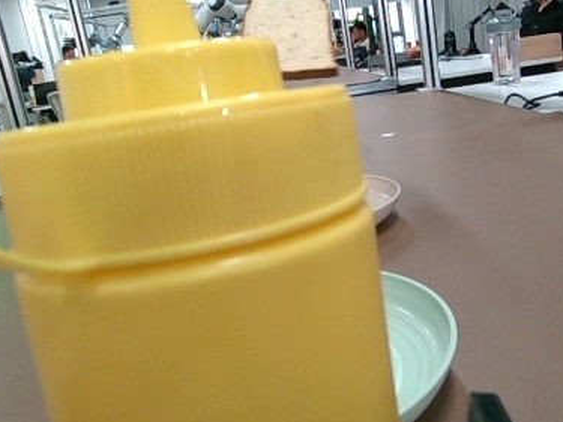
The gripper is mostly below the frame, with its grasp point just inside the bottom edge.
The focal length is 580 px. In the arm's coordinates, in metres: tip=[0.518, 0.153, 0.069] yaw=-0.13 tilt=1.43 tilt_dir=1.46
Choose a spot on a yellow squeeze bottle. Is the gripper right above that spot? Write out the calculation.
Yellow squeeze bottle: pixel (207, 313)
Going straight down, the gripper lands: below the image
Error right in the image: about 0.000 m
Error up in the image: about -0.067 m (measured in the arm's xy plane; from this camera angle, the point appears above the landing spot)
Image right, in the arm's axes = (cos(yaw), sin(yaw)) = (cos(-0.13), sin(-0.13)) = (0.992, -0.130)
Image up, in the arm's axes = (-sin(yaw), cos(yaw)) = (0.130, 0.992)
Move = error right * image right + error up * image up = 0.000 * (0.992, -0.130) + (-0.067) * (0.130, 0.992) = (-0.009, -0.066) m
New position = tip + move = (0.518, 0.153) + (-0.009, -0.066) = (0.509, 0.087) m
Distance to move = sqrt((-0.009)^2 + (-0.066)^2) = 0.067 m
Lined up (within 0.02 m)? 0.067 >= 0.02, so no
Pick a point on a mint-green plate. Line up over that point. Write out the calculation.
Mint-green plate: pixel (422, 343)
Going straight down, the gripper lands: below the image
Error right in the image: about 0.044 m
Error up in the image: about 0.138 m
Image right, in the arm's axes = (cos(yaw), sin(yaw)) = (cos(-0.13), sin(-0.13)) = (0.992, -0.130)
Image up, in the arm's axes = (-sin(yaw), cos(yaw)) = (0.130, 0.992)
Move = error right * image right + error up * image up = 0.044 * (0.992, -0.130) + 0.138 * (0.130, 0.992) = (0.062, 0.131) m
New position = tip + move = (0.518, 0.153) + (0.062, 0.131) = (0.580, 0.284) m
Distance to move = sqrt(0.062^2 + 0.131^2) = 0.145 m
Lined up before moving (within 0.02 m)? 0.145 >= 0.02, so no
